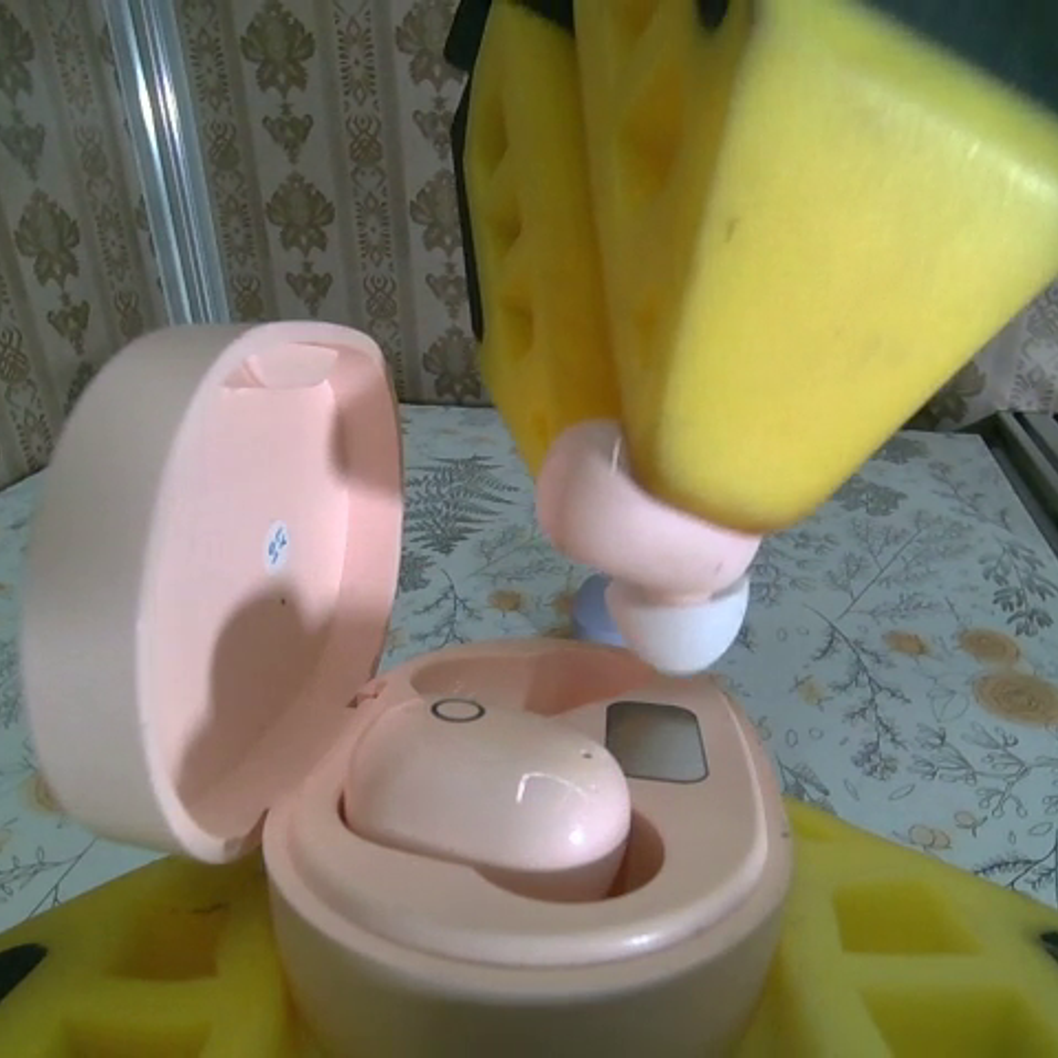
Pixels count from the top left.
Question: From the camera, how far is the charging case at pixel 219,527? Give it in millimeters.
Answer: 69 millimeters.

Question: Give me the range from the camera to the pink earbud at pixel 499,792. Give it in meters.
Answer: 0.06 meters.

